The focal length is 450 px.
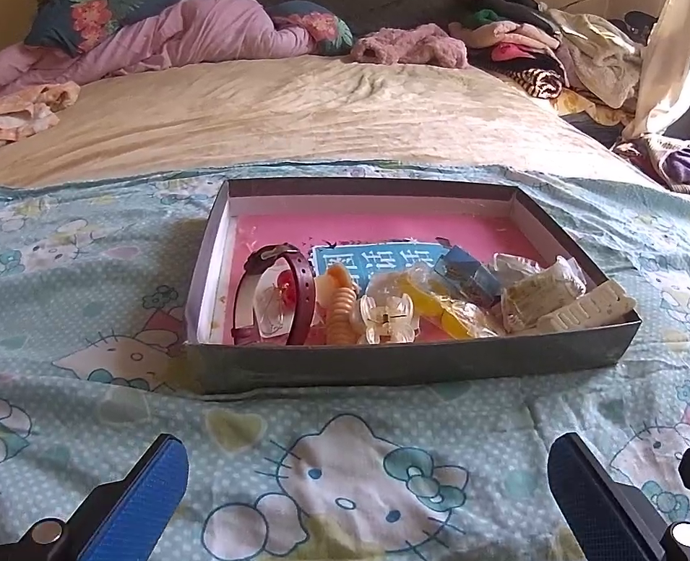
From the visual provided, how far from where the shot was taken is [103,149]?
0.58 metres

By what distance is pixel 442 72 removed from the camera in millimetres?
1327

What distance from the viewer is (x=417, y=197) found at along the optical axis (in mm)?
436

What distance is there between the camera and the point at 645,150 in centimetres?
140.5

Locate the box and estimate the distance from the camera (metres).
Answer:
[410, 357], 0.241 metres

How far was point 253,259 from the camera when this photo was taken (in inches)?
9.69

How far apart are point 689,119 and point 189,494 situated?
2.23 m

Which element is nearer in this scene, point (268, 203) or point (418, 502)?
point (418, 502)

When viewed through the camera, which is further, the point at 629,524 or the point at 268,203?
the point at 268,203

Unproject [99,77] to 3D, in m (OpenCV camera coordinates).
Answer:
(-0.814, -0.686, 1.207)

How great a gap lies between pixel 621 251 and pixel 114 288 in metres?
0.48

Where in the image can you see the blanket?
(366, 502)

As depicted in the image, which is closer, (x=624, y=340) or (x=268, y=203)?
(x=624, y=340)

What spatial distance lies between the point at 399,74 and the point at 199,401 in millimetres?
1218

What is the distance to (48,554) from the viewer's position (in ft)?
0.18

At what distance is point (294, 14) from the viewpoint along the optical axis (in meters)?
1.40

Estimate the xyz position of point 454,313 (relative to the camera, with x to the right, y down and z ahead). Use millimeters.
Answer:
(70, 21, 280)

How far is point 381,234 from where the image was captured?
404mm

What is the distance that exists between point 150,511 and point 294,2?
172.3 cm
